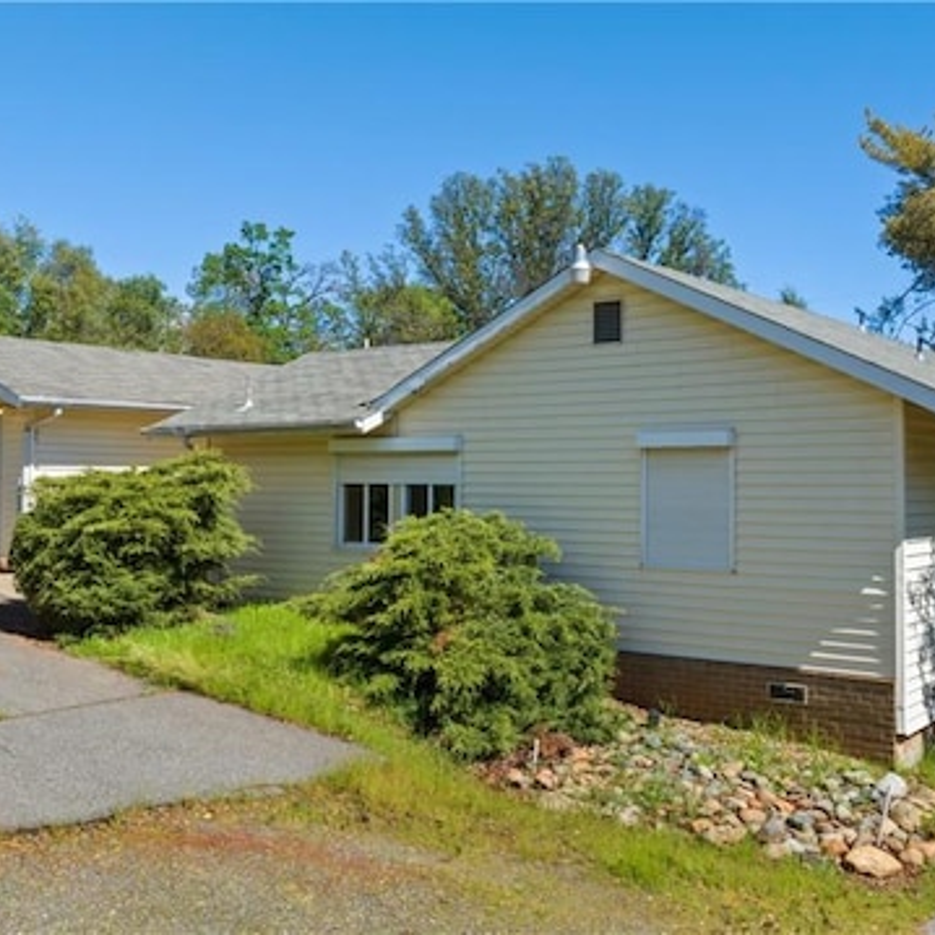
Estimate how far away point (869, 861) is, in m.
6.289
